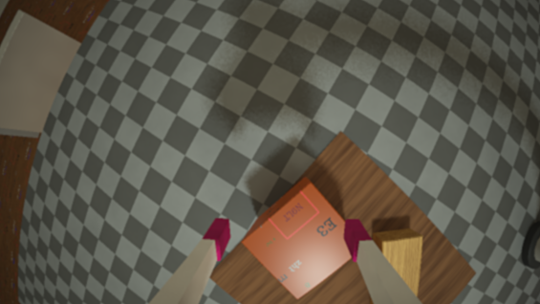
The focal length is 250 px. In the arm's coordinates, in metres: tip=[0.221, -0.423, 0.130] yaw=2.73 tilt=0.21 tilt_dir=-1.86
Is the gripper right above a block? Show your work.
Block: pixel (400, 256)
Going straight down, the gripper lands at: (289, 212)
Gap right in the image: about 0.133 m
Gap up in the image: about -0.069 m
Image right, in the arm's axes = (cos(yaw), sin(yaw)) = (cos(2.73), sin(2.73)) = (-0.916, 0.400)
Image up, in the arm's axes = (-sin(yaw), cos(yaw)) = (-0.400, -0.916)
Move = gap right * image right + gap up * image up = 0.133 * (-0.916, 0.400) + (-0.069) * (-0.400, -0.916) = (-0.094, 0.116) m
New position = tip + move = (0.221, -0.423) + (-0.094, 0.116) = (0.127, -0.307) m
Length of the move = sqrt((-0.094)^2 + 0.116^2) = 0.149 m
Lined up (within 0.02 m)? 0.149 >= 0.02, so no
